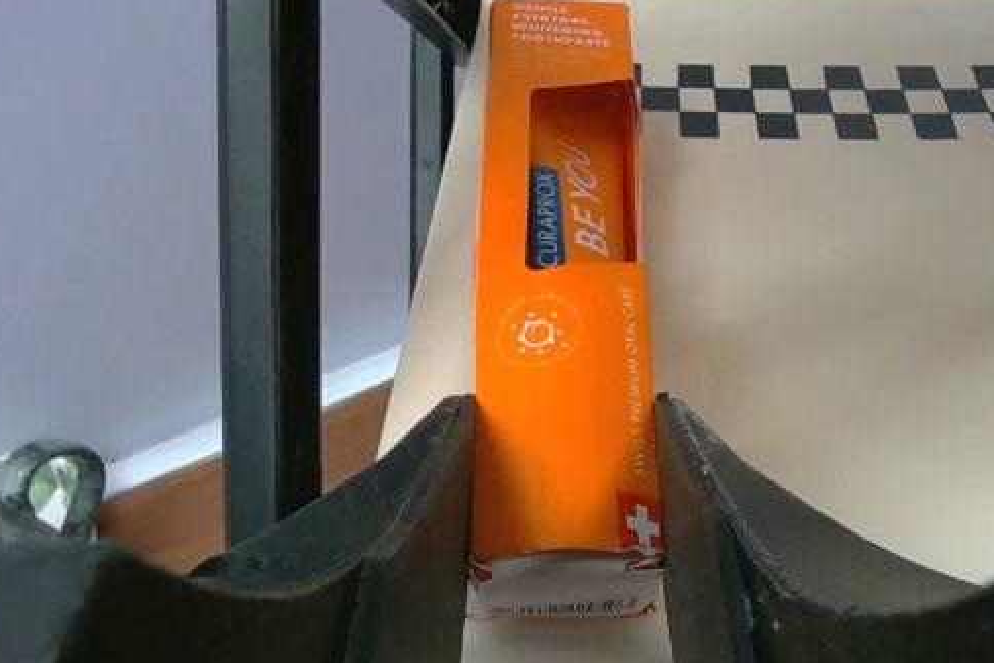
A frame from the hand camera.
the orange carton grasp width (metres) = 0.033
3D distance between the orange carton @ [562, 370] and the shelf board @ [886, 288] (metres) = 0.107
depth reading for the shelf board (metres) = 0.209
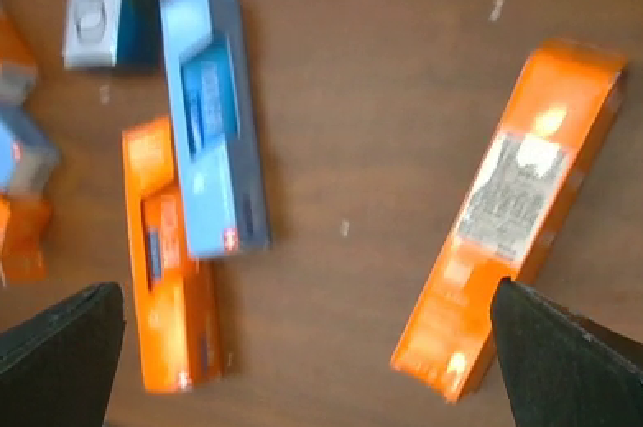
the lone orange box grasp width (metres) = 0.045
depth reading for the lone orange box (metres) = 0.286
